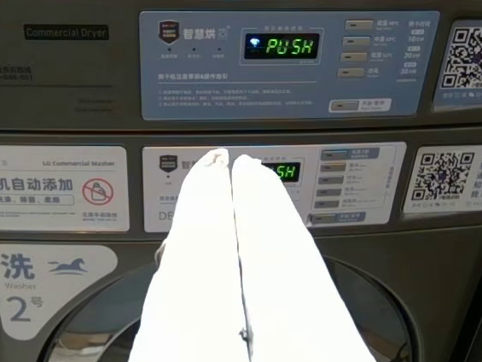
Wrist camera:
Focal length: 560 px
Can u tell how long the dryer control display at x=236, y=66 is
Answer in inches.

About 11.0 inches

I want to know how far the dryer control display at x=236, y=66 is from the QR sticker at x=475, y=61. Answer in inches.

About 9.5 inches

Quick one: depth of the QR sticker at x=475, y=61, in inches?

About 21.9 inches

Find the depth of the dryer control display at x=236, y=66. Answer in inches.

About 21.0 inches

